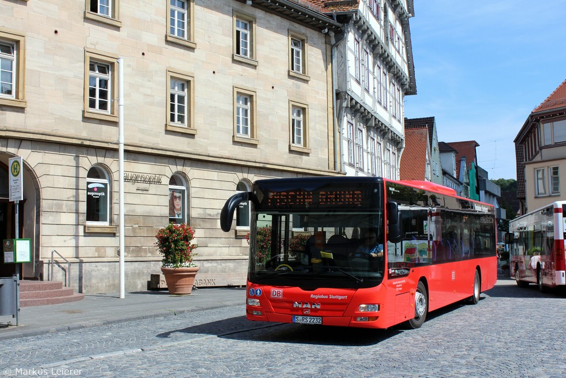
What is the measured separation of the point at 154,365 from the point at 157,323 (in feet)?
16.1

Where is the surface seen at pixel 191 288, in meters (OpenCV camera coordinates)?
(-2.69, 2.91, 19.62)

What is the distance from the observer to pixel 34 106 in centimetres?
1917

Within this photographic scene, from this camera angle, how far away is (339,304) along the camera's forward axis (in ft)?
32.1

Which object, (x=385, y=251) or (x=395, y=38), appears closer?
(x=385, y=251)

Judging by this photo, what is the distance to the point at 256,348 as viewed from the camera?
9328mm

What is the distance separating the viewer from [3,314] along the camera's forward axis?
36.8ft

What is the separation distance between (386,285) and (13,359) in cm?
522

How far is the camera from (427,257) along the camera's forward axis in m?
12.0

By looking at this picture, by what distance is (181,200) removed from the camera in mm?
23500

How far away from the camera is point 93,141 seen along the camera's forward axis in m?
20.4

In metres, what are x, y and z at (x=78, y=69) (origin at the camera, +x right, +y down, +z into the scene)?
(-6.17, -3.60, 20.33)

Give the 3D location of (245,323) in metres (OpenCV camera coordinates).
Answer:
(-0.69, 2.51, 12.59)

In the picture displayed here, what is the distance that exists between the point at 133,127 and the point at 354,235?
1340cm

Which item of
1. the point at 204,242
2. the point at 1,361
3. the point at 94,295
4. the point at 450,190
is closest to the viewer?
the point at 1,361

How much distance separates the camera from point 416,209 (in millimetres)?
11648

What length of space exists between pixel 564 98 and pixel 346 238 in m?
39.6

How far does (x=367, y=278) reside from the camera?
9.80 m

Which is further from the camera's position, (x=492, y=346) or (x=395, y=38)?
(x=395, y=38)

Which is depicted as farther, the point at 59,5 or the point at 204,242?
the point at 204,242

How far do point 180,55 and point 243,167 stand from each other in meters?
4.80

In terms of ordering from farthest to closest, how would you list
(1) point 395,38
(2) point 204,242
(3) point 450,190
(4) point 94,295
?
1. (1) point 395,38
2. (2) point 204,242
3. (4) point 94,295
4. (3) point 450,190

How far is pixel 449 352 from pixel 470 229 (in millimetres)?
7079
